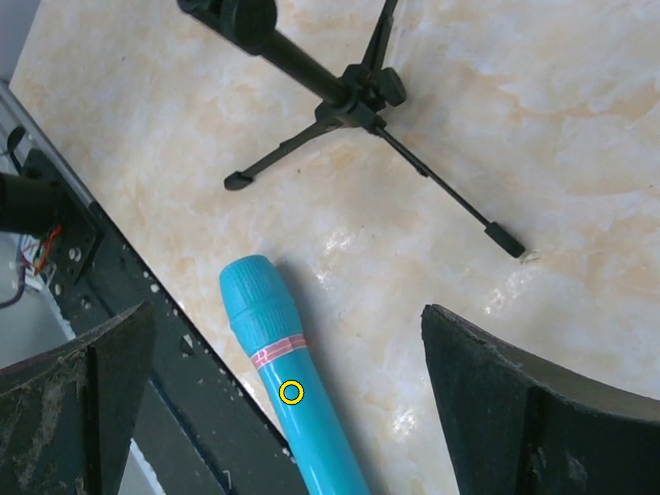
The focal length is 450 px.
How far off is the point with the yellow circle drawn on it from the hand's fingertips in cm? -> I'd put it at 13.5 centimeters.
